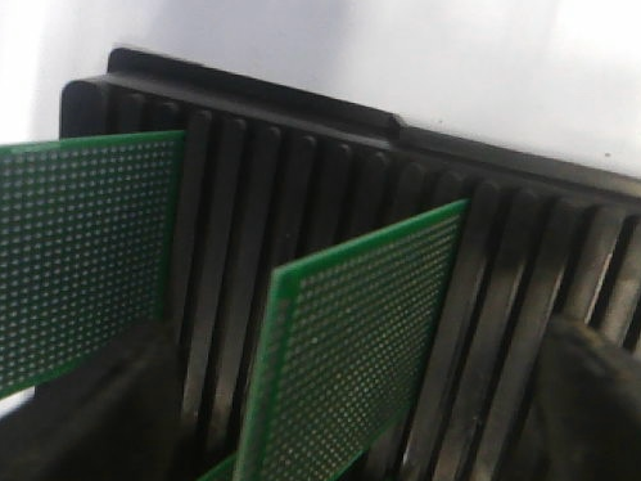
estimated depth of pixel (x=495, y=255) = 6.1 inches
estimated depth of pixel (x=190, y=295) = 7.1 inches
estimated depth of pixel (x=90, y=435) = 3.3 inches
